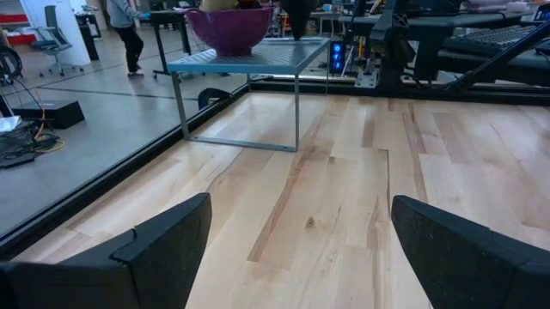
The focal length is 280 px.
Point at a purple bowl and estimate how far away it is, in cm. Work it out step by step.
Location: (232, 30)
Opposite edges: (194, 31), (266, 31)
Size in the image = 266 - 194 = 72 px
Physical size: about 14.2 cm
Depth = focal length * physical size / size in the image = 280 * 14.2 / 72 = 55.2 cm
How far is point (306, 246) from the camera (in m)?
0.360
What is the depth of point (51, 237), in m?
0.392
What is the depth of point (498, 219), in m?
0.398
